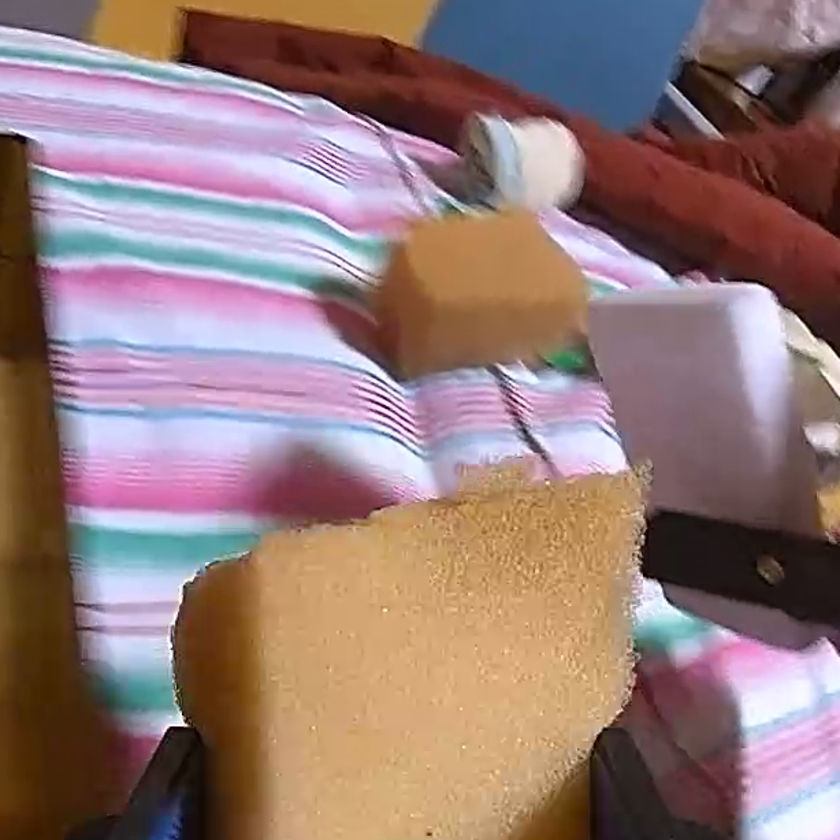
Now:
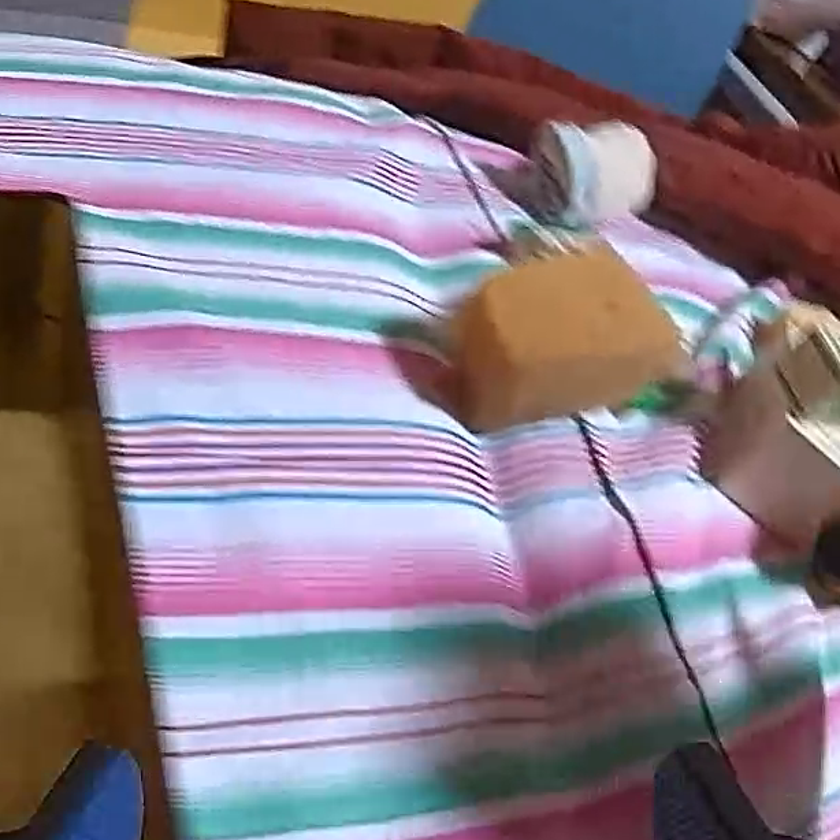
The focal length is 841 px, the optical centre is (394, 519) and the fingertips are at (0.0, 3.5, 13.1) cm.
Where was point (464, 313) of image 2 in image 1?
[388, 274]
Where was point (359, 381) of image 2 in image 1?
[288, 324]
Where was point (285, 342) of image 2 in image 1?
[219, 288]
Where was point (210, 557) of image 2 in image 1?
[138, 461]
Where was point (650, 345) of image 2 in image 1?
[562, 296]
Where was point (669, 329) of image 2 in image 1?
[581, 284]
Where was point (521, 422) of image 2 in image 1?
[441, 370]
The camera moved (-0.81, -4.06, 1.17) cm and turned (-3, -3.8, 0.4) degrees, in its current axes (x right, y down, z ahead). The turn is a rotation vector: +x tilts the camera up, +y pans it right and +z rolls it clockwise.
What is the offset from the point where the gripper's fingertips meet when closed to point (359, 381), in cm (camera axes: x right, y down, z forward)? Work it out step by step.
Same point in image 1: (288, 324)
Lens distortion: small
Corrected for the turn = (288, 324) rotated by (3, 3.8, -0.4) degrees = (342, 279)
Disparity in y = 279 - 381 = -102 px
Pixels from centre = 279 - 519 = -240 px
Depth = (focal length * move down - pixels from centre * move ahead) / disparity = (841 * (-4.06) - (-240) * 1.17) / (-102) = (-3414.46 - (-280.8)) / (-102) = -3133.66 / (-102) = 30.7 cm
Right of the camera = (x - centre x) * depth / focal length = (359 - 394) * 30.7 / 841 = -1.3 cm
Down from the camera = (y - centre y) * depth / focal length = (381 - 519) * 30.7 / 841 = -5.0 cm
From the fingertips = (right, down, depth) - fingertips = (-1.3, -5.0, 30.7) - (0.0, 3.5, 13.1) = (-1.3, -8.5, 17.6) cm
Between the fingers? no
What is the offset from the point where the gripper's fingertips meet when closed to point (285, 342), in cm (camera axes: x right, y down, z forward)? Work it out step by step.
Same point in image 1: (219, 288)
Lens distortion: too large to triangulate
Depth by eye ≈ 29.5 cm
Right of the camera = (x - centre x) * depth / focal length = (285 - 394) * 29.5 / 841 = -3.8 cm
Down from the camera = (y - centre y) * depth / focal length = (342 - 519) * 29.5 / 841 = -6.2 cm
From the fingertips = (right, down, depth) - fingertips = (-3.8, -6.2, 29.5) - (0.0, 3.5, 13.1) = (-3.8, -9.7, 16.4) cm
Between the fingers? no
